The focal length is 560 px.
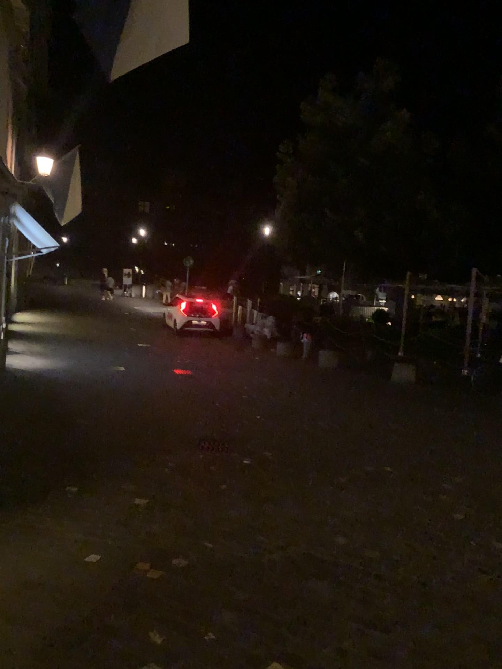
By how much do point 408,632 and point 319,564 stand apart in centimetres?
74

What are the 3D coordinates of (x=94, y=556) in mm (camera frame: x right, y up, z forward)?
(-929, -1368, 3322)

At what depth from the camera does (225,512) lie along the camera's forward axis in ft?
13.7

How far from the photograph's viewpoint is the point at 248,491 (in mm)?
4680

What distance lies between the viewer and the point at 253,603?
293 cm

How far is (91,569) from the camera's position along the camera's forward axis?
316cm

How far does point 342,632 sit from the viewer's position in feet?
9.00

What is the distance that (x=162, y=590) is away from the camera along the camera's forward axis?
2986mm

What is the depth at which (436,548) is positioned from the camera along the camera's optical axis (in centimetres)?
379

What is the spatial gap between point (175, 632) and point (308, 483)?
2497mm

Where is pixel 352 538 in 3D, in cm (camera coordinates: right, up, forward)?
(71, -146, 386)

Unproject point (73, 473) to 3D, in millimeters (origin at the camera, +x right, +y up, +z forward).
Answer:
(-1500, -1238, 4730)

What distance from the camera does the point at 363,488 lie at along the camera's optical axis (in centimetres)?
489

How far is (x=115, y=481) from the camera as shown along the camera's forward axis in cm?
466
